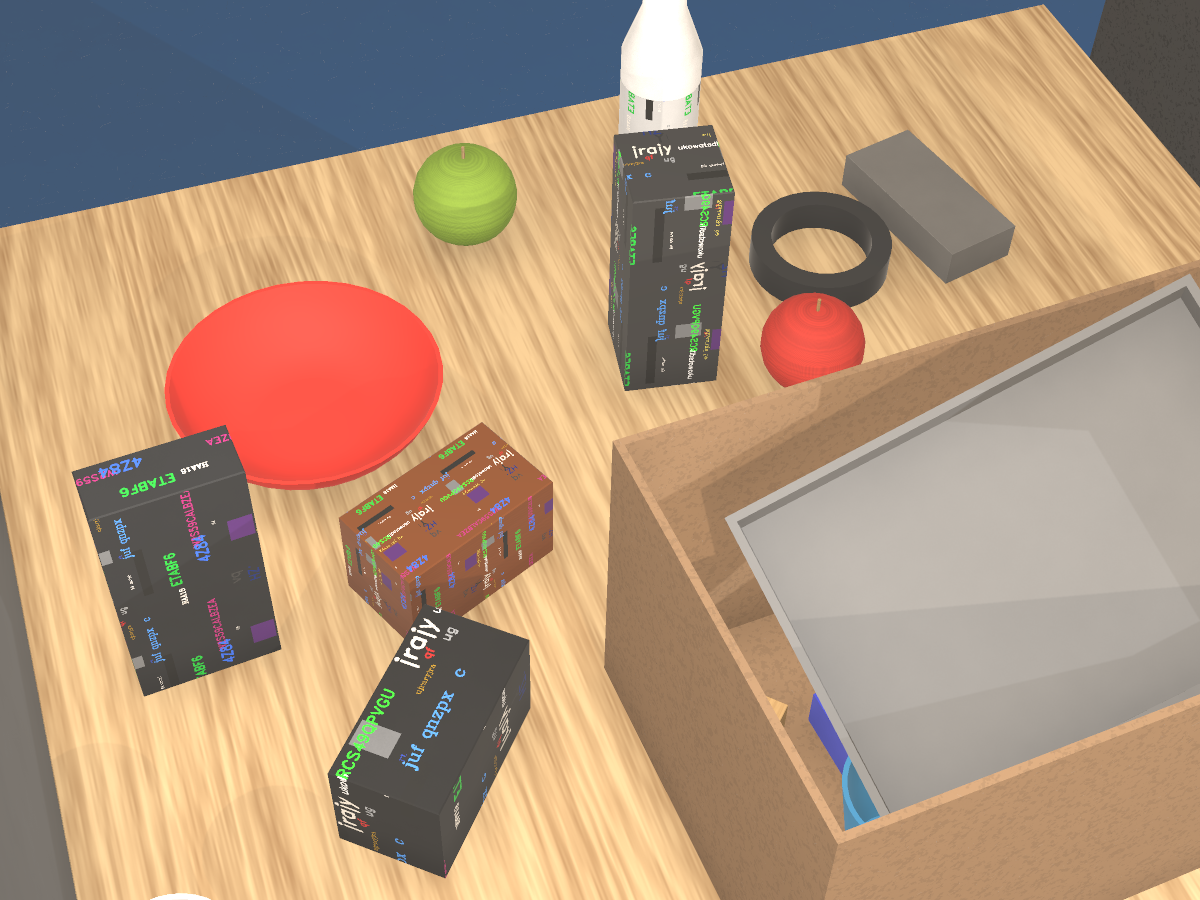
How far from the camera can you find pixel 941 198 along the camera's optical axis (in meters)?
1.388

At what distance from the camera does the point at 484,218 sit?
4.412ft

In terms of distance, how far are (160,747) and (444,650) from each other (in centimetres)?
19.1

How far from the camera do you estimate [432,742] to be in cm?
101.7

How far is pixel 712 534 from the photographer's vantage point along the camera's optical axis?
42.14 inches

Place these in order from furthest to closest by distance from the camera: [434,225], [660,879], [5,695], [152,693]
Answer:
[434,225]
[152,693]
[660,879]
[5,695]

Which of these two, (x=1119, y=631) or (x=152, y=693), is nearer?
(x=1119, y=631)

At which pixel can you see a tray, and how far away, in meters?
[1002,559], 0.988 meters

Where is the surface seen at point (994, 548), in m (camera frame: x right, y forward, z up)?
(0.216, 0.990, -0.054)

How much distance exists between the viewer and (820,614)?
39.38 inches

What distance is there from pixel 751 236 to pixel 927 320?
146 mm

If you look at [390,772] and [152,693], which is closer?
[390,772]

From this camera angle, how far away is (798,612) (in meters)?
1.003

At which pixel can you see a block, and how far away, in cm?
(928, 206), 138.2 cm

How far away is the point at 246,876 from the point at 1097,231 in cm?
81.3

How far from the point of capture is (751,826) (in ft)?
3.082

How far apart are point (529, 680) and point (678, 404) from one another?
276 mm

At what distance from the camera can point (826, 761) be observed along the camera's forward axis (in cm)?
109.7

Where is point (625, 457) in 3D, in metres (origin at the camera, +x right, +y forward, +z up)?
(0.014, 0.966, -0.004)
